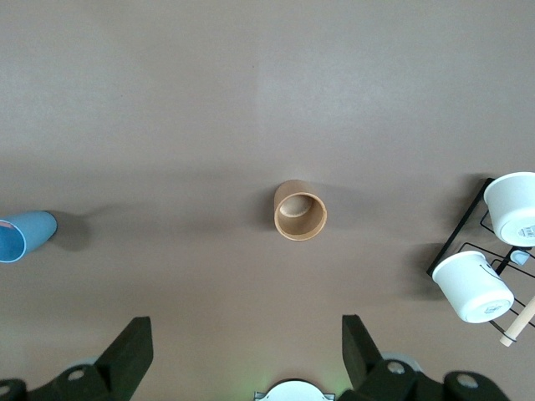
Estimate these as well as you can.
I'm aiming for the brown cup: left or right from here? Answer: Right, I think.
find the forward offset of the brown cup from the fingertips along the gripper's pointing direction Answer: 0.444 meters or so.
